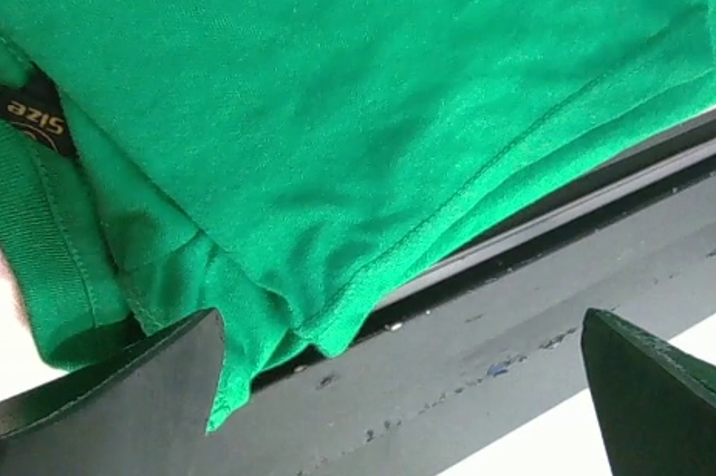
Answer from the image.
**Is the black metal base plate at [528, 333] to your left, gripper-wise? Return a boolean.**
False

**Quick one: lateral offset from the jaws to the bright green cotton t-shirt at [375, 56]? I need it in millimetres. No need to be exact.**
6 millimetres left

**How far in front of the tool tip does the black metal base plate at [528, 333] sit along the gripper's axis, ignoring sideways offset? I need it in millimetres. No need to be exact.**
74 millimetres

**Side of the small black neck label at [34, 116] with respect to the end effector: left or right?**
Left

**Please tell me the depth of the small black neck label at [34, 116] as seen from the camera. I need it in millimetres. No need to be exact.**
135 millimetres

